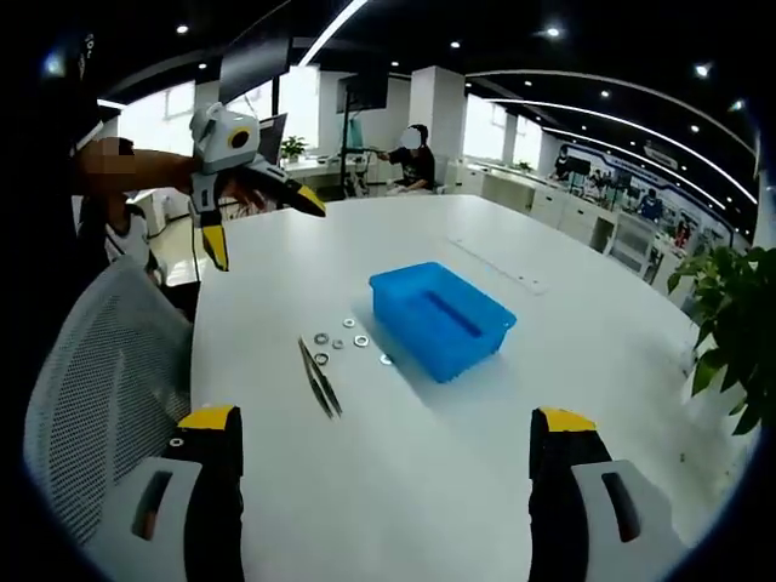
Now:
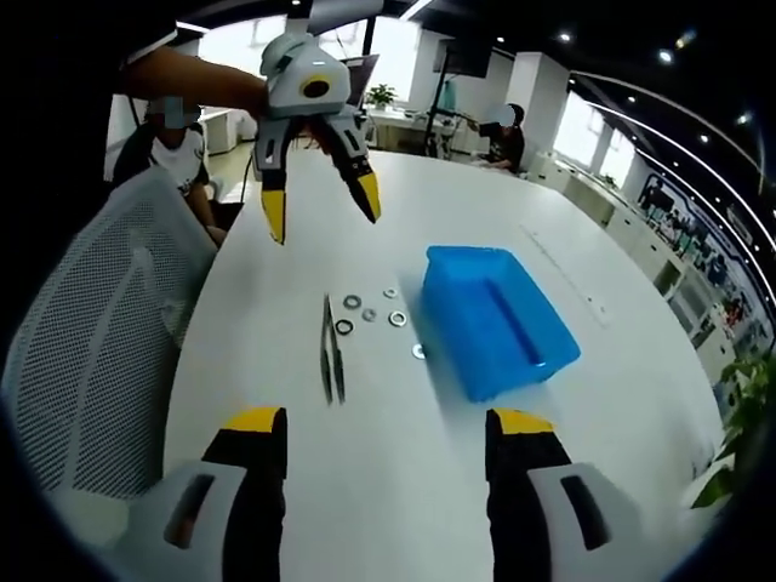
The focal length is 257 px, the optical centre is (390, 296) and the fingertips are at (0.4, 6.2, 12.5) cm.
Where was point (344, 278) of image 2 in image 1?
[308, 321]
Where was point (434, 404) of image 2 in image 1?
[412, 396]
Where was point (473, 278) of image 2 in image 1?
[412, 292]
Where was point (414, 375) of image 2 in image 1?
[387, 378]
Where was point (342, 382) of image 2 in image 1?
[336, 399]
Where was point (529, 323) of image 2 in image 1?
[468, 312]
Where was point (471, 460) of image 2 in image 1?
[451, 432]
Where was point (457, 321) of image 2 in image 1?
[408, 327]
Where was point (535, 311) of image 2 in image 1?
[470, 301]
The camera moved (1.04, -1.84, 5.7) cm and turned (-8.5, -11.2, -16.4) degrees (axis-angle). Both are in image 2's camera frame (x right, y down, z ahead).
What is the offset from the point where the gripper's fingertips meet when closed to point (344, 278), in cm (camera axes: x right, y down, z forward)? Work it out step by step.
Same point in image 1: (308, 321)
Lens distortion: too large to triangulate
Depth ≈ 29.8 cm
Right of the camera = (x − centre x) × depth ÷ focal length = (344 − 390) × 29.8 ÷ 257 = -5.3 cm
Down from the camera = (y − centre y) × depth ÷ focal length = (278 − 296) × 29.8 ÷ 257 = -2.1 cm
From the fingertips = (right, down, depth) − fingertips = (-5.3, -2.1, 29.8) − (0.4, 6.2, 12.5) = (-5.7, -8.3, 17.3) cm
Between the fingers? no
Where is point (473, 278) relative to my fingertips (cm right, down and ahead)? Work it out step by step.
Same point in image 1: (412, 292)
Lens distortion: too large to triangulate
Depth ≈ 32.2 cm
Right of the camera ≈ 10.7 cm
Down from the camera ≈ -2.3 cm
From the fingertips = (right, down, depth) − fingertips = (10.7, -2.3, 32.2) − (0.4, 6.2, 12.5) = (10.3, -8.5, 19.7) cm
Between the fingers? no
